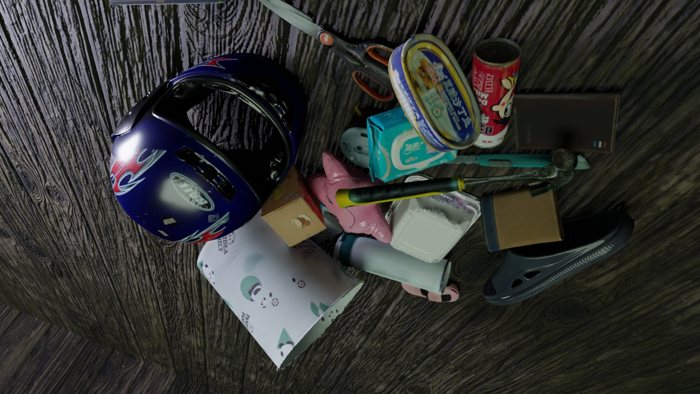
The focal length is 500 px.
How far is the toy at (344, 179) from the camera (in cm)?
86.1
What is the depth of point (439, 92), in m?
0.588
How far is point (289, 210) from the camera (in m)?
0.844
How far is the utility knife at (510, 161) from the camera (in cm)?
72.3
